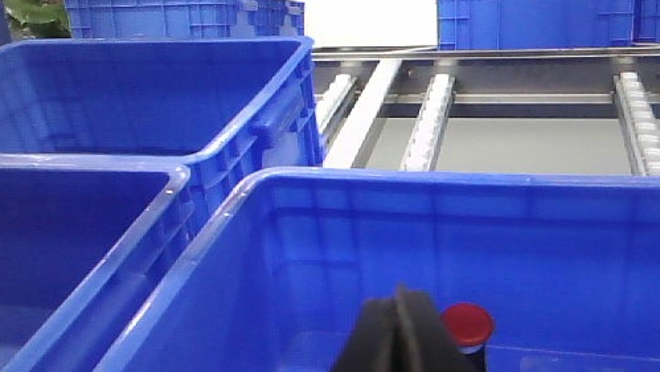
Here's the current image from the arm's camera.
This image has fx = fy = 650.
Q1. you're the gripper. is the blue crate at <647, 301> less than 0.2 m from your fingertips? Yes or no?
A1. No.

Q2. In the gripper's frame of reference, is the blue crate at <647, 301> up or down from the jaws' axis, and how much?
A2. Down by 0.186 m.

